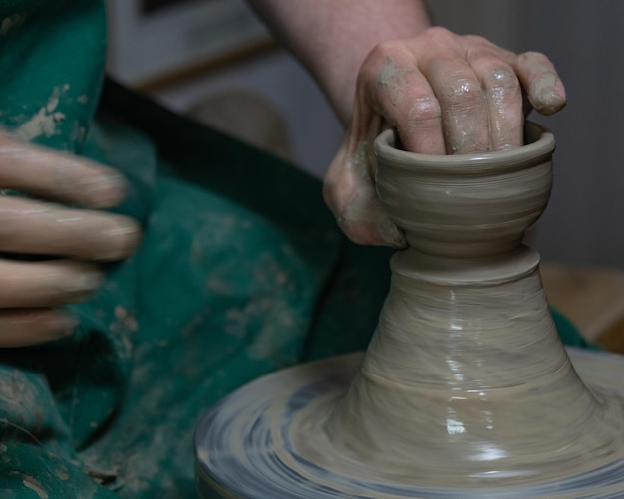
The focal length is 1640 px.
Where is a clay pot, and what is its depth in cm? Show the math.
Location: (467, 194)
Edge pixels: (381, 200), (550, 188)
Size in pixels = √((550 − 381)² + (200 − 188)²) = 169 px
Real size ≈ 9.9 cm
Depth = focal length × real size ÷ size in pixels = 1640 × 9.9 ÷ 169 = 96.1 cm
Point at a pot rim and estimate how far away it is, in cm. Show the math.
Location: (468, 161)
Edge pixels: (377, 159), (552, 151)
Size in pixels = √((552 − 377)² + (159 − 151)²) = 175 px
Real size ≈ 10.1 cm
Depth = focal length × real size ÷ size in pixels = 1640 × 10.1 ÷ 175 = 94.7 cm
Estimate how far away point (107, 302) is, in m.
1.125
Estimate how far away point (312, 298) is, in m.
1.245
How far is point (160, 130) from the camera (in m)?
1.362
